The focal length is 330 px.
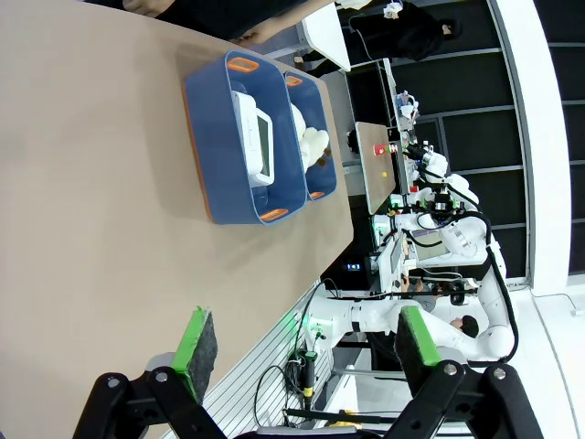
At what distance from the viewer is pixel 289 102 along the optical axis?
614 millimetres

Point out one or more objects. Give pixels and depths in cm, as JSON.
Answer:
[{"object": "clock", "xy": [260, 144], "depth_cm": 52.2}, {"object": "basket", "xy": [216, 146], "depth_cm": 47.5}]

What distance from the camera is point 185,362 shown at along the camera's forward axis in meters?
0.104

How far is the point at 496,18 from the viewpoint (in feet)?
9.849

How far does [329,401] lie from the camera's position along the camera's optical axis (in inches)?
45.38

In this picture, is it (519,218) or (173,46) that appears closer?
(173,46)

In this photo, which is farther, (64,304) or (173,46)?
(173,46)

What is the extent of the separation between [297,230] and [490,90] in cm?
397.5

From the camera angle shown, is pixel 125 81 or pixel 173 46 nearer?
pixel 125 81

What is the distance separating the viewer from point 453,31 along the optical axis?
7.382 ft

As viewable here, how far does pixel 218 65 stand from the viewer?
0.439m

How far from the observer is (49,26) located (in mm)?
263

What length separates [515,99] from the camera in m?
3.260

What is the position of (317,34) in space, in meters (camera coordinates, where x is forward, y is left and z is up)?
(1.176, -0.102, 0.761)

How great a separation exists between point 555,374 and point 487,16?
13.505 feet

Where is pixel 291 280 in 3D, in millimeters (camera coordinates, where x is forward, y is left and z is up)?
(756, 3, -128)

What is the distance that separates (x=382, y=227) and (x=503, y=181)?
2.718 metres

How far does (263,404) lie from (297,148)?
709mm
